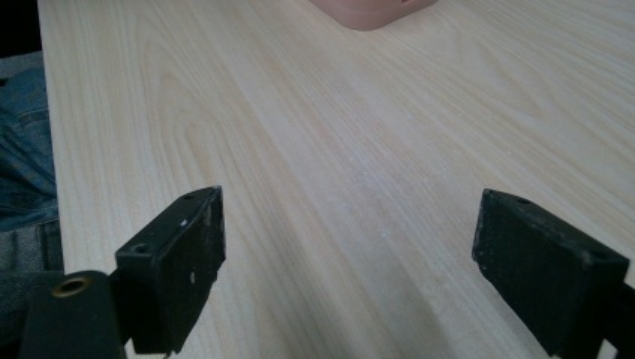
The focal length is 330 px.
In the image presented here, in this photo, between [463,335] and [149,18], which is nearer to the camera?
[463,335]

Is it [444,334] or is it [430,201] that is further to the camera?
[430,201]

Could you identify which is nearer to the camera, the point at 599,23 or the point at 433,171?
the point at 433,171

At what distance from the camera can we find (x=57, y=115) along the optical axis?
18.8 centimetres

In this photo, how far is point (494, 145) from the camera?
0.162 metres

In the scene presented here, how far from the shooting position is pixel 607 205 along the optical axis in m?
0.142

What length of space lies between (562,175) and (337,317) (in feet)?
0.403

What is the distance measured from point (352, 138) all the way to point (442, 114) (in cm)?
5.1

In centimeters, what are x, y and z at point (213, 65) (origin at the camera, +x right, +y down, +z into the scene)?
(-6.5, -7.2, 20.5)

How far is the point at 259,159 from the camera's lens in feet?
0.537

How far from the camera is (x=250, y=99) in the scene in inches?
7.36

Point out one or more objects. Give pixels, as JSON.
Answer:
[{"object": "pink dish", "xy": [370, 12]}]

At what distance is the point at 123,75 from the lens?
20.4cm

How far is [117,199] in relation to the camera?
0.155 metres

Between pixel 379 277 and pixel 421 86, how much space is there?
11.5cm

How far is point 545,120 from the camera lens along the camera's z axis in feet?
0.556

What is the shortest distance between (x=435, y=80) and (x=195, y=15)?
17.5 centimetres

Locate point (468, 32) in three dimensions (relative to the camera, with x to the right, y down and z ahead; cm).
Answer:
(9.9, -9.6, 21.2)
